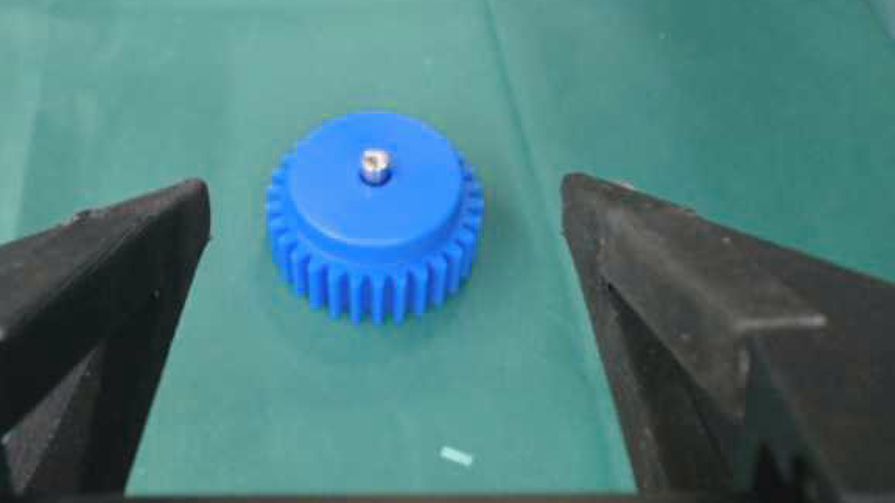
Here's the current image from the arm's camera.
Could you tell me the width of the gear in millimeters?
=> around 87 millimeters
